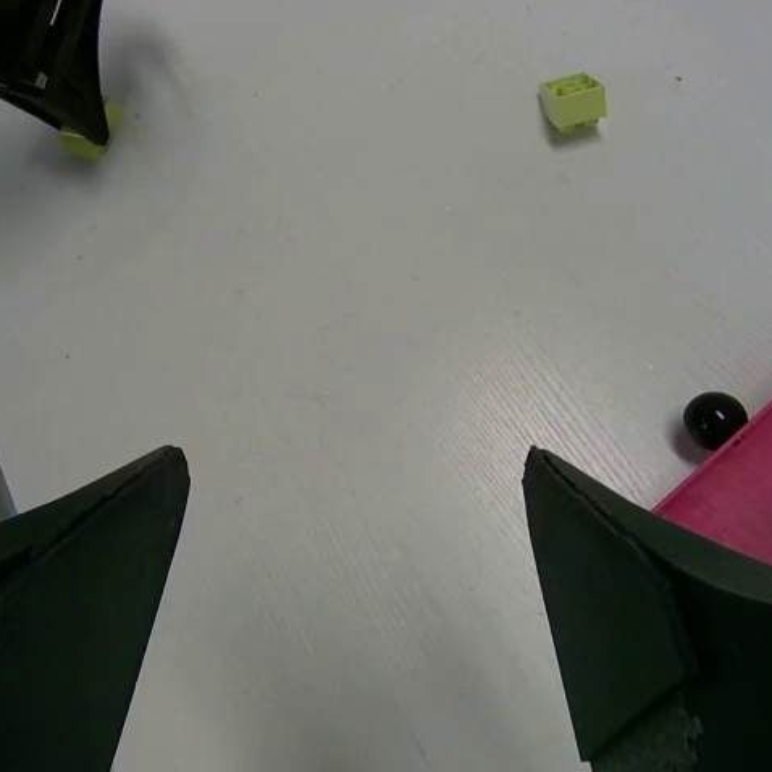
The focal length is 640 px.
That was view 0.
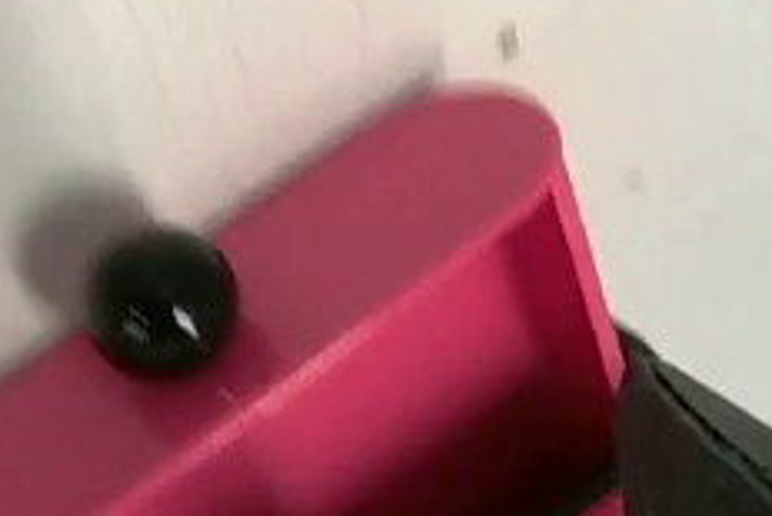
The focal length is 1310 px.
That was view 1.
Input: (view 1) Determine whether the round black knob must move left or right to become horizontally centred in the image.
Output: right
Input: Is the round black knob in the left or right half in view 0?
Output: right
